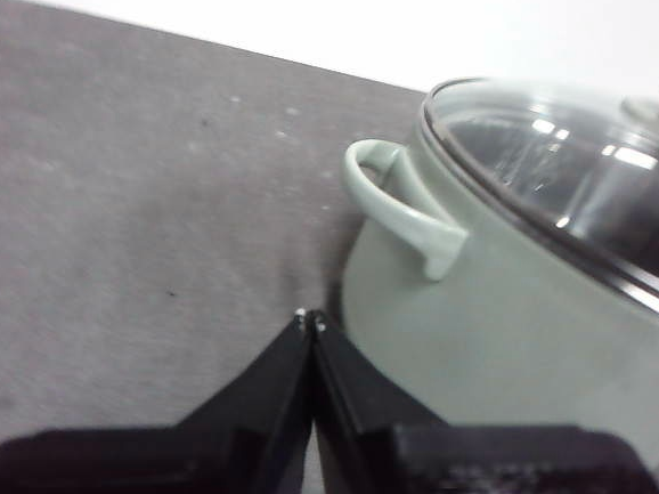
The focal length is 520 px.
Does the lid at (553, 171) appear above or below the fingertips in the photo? above
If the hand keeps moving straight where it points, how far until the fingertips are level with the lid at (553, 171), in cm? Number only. 20.9
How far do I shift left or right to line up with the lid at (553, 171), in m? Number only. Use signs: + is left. -0.156
